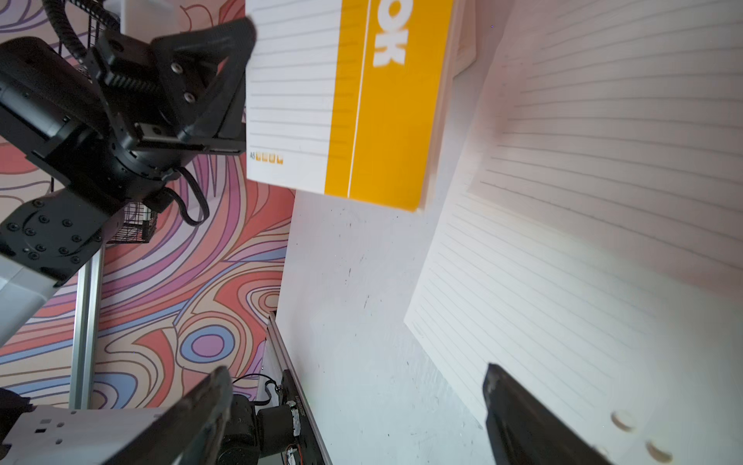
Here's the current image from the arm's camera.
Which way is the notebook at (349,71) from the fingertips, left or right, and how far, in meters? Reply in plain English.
From here, 0.007 m left.
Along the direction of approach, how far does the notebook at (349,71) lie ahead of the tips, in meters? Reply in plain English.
About 0.101 m.
